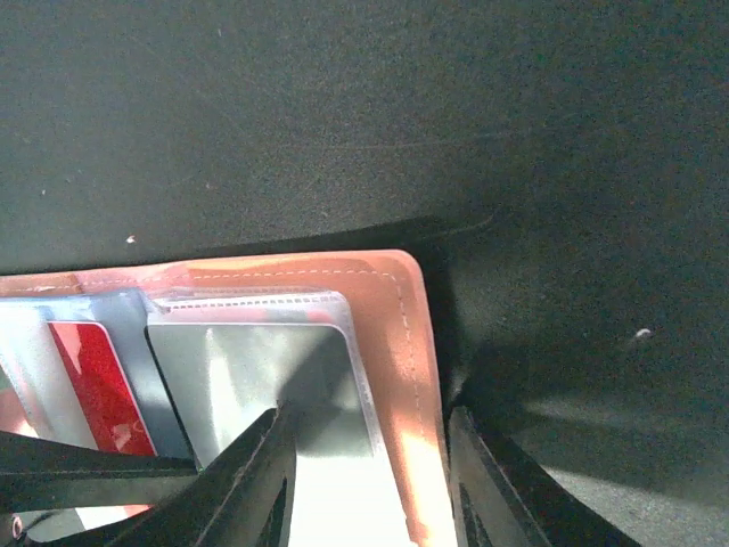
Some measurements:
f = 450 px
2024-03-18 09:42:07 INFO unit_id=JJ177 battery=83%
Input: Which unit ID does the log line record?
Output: The log line records the unit ID JJ177.
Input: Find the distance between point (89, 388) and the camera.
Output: The depth of point (89, 388) is 12.6 cm.
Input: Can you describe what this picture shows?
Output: A close-up view of dark gripper fingers at the edge of an orange-tan stitched item with clear pockets, lying on a dark, scuffed surface.
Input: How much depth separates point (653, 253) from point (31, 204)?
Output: Seen from the camera, point (31, 204) lies further off than point (653, 253) by about 5.7 cm.
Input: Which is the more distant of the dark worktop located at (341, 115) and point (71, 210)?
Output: Depth comparison of the dark worktop located at (341, 115) and point (71, 210): the farther is point (71, 210).
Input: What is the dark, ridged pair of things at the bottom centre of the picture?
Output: The gripper's fingers
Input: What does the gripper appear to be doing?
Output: Gripping or handling a stitched item's edge
